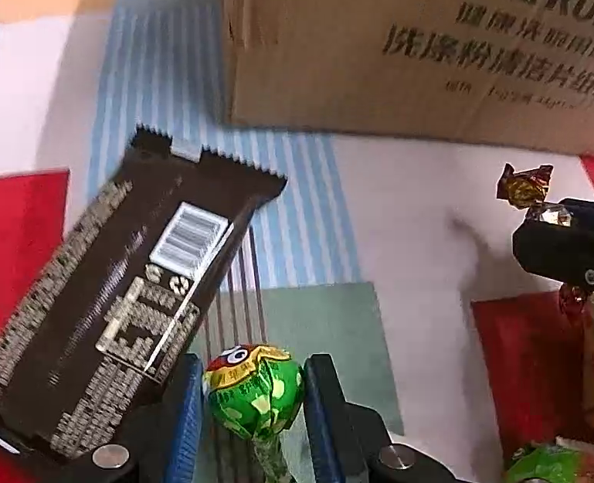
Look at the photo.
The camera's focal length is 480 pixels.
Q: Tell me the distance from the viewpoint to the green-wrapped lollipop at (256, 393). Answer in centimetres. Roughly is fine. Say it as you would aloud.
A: Eleven centimetres
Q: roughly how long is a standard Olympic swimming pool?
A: 50 metres
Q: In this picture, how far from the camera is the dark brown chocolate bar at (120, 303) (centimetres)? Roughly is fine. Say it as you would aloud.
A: Thirteen centimetres
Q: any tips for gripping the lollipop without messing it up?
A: Close the jaws gently around the round head and stop at light contact so the candy doesn't crack.
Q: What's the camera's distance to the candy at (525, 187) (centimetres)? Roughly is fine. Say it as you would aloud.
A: Sixteen centimetres
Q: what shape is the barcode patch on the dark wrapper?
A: Roughly rectangular
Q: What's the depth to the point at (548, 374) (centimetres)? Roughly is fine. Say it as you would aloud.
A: Sixteen centimetres
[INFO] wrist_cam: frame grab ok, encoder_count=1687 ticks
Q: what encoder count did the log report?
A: 1687 ticks
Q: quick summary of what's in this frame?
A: A gripper's two fingers are around a lollipop on a patterned cloth, with a dark brown snack packet on the left, a cardboard box behind and another gripper holding a wrapped candy at the right.
